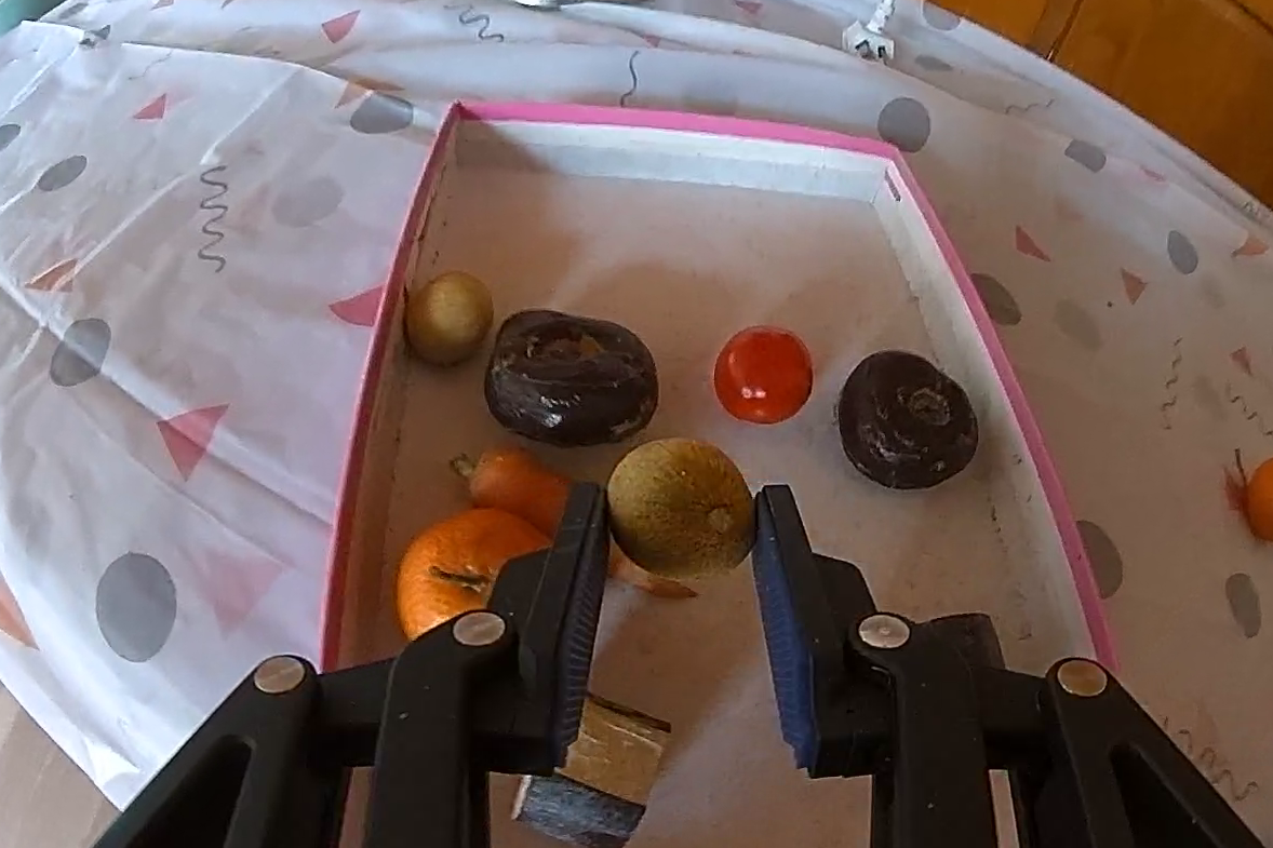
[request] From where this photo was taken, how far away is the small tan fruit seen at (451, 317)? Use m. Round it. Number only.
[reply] 0.18
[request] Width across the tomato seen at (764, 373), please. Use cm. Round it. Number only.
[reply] 3
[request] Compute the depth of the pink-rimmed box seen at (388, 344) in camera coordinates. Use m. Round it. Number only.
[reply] 0.17
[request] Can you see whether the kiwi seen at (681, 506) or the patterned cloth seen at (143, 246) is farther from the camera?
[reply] patterned cloth
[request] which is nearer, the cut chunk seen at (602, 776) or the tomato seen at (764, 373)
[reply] cut chunk
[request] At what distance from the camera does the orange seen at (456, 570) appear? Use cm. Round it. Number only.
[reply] 12
